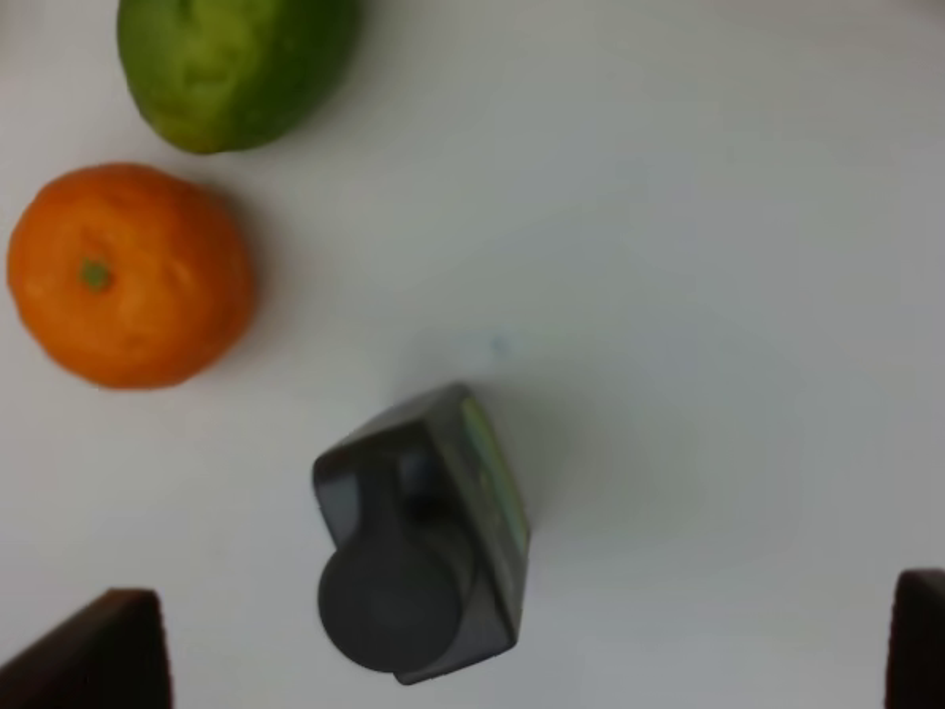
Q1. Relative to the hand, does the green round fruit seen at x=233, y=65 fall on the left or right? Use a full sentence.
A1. To center on the green round fruit seen at x=233, y=65, the arm must translate left.

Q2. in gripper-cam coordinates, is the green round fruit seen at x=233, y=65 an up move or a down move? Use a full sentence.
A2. In the wrist camera frame, the gripper points at the green round fruit seen at x=233, y=65 by going up.

